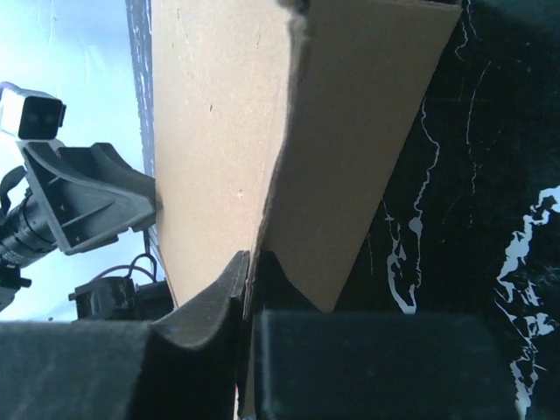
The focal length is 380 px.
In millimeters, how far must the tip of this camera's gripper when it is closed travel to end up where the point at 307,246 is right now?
22

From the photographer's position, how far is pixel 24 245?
0.361 m

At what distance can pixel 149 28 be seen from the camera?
21.41 inches

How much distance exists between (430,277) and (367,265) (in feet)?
0.123

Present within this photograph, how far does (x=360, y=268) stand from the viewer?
0.621 ft

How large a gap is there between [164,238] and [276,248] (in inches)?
8.66

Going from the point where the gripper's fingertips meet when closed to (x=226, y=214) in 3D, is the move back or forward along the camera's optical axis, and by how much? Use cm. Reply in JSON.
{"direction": "forward", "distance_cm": 2.8}

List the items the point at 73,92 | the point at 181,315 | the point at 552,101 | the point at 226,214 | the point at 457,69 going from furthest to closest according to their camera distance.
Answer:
the point at 73,92 → the point at 226,214 → the point at 457,69 → the point at 552,101 → the point at 181,315

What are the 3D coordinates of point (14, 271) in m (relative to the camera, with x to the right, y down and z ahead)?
(-0.283, 0.066, 0.395)

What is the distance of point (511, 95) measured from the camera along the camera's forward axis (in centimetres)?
11.4

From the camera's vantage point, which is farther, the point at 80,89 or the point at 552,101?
the point at 80,89

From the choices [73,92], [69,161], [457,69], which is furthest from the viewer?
[73,92]

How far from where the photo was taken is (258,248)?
137mm

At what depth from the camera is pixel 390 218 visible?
16.6 centimetres

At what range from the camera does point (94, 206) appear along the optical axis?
1.043 ft

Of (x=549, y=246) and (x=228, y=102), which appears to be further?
(x=228, y=102)

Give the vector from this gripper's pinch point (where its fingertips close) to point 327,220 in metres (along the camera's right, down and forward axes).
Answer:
(0.029, -0.015, 0.003)

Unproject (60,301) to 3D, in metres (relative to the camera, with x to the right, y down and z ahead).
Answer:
(-0.480, 0.201, 0.815)

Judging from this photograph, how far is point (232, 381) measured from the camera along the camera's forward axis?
7.7 centimetres

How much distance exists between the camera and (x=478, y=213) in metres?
0.129

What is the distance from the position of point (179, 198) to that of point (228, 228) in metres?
0.096

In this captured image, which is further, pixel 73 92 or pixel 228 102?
pixel 73 92

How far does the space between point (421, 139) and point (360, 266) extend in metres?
0.071

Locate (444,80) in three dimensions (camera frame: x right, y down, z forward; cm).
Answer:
(5.7, -4.5, 13.4)

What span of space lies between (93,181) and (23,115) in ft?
0.312

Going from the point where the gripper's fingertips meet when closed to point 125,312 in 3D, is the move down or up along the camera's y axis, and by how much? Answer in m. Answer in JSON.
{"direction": "down", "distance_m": 0.129}
